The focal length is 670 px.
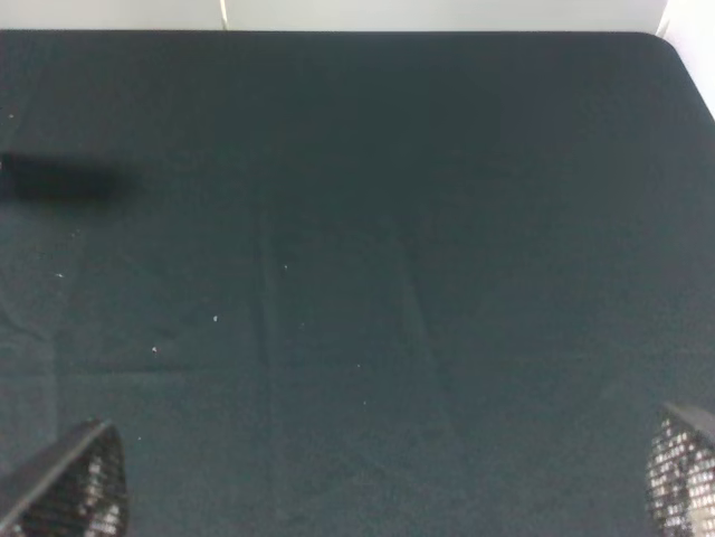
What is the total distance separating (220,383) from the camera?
396 mm

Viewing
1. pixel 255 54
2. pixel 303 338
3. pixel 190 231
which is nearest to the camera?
pixel 303 338

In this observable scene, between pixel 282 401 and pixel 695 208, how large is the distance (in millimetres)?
333

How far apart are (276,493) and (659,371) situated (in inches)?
9.25

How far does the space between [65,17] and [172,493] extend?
0.485m

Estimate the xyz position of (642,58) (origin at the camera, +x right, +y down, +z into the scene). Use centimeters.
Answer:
(26.6, -19.7, 62.8)

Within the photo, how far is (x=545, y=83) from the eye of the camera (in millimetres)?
599

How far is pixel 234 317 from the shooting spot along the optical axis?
0.427 metres

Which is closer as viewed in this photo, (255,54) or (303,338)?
(303,338)

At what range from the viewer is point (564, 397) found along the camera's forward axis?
0.393 meters

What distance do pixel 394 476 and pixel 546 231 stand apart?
0.216 metres

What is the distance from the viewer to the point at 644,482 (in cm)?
36.0

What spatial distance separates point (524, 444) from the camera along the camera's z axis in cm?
37.3

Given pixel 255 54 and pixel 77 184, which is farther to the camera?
pixel 255 54

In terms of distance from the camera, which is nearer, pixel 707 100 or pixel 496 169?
pixel 496 169

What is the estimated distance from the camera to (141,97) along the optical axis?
0.575m

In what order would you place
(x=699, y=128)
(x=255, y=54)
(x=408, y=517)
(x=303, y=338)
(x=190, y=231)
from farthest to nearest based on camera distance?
1. (x=255, y=54)
2. (x=699, y=128)
3. (x=190, y=231)
4. (x=303, y=338)
5. (x=408, y=517)

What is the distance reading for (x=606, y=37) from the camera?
651mm

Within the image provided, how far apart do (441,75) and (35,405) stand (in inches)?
16.64

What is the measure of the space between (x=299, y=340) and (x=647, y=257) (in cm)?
24.5

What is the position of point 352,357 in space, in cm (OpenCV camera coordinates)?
(-0.1, 5.2, 40.8)

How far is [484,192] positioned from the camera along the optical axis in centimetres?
50.5

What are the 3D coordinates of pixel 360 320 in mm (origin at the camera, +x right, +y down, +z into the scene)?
(4, 31, 427)
